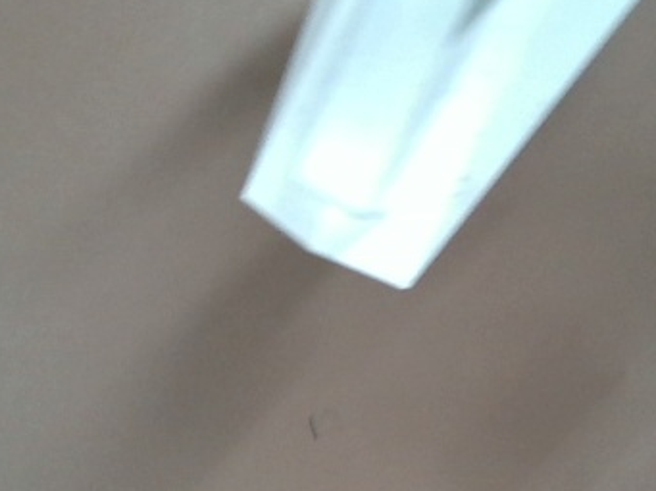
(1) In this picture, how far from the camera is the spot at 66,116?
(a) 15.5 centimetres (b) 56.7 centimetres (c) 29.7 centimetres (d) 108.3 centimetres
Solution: (b)
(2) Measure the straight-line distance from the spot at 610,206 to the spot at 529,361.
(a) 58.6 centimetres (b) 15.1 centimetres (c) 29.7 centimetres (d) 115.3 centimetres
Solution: (b)
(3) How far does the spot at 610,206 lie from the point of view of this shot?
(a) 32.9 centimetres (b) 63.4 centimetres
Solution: (b)
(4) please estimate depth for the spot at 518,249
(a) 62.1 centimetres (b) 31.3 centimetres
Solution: (a)
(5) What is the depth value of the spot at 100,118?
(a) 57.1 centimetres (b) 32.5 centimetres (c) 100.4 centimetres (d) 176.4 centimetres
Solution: (a)
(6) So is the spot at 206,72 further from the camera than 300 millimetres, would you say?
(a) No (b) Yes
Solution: (b)
